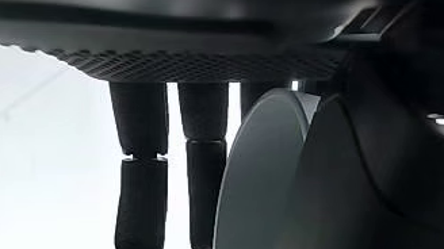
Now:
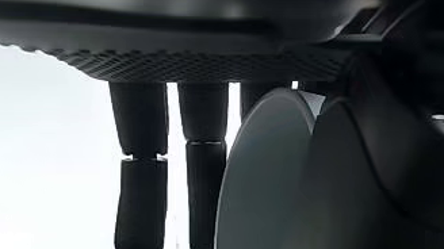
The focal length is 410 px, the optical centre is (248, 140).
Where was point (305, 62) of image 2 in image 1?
on the gripper
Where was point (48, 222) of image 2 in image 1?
out of view
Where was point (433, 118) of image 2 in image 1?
on the gripper
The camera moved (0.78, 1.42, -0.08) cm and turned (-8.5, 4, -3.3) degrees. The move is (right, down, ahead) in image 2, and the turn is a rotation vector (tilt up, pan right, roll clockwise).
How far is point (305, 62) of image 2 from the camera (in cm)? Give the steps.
In image 1: it moves with the camera, so can't triangulate
Depth by eye ≈ 7.8 cm
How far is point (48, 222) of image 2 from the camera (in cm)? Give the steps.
In image 1: out of view, so can't triangulate
Depth by eye ≈ 69.8 cm
